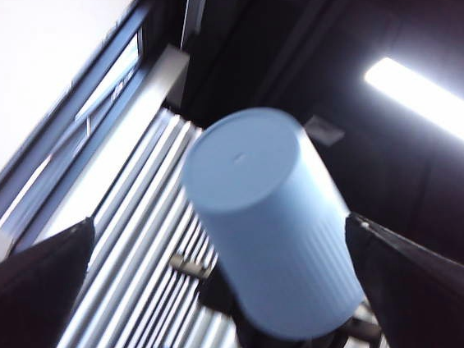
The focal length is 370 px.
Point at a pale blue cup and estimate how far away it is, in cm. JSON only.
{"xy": [269, 205], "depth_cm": 15.5}
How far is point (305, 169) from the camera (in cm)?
16.0
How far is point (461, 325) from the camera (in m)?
0.079
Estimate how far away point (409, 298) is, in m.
0.097
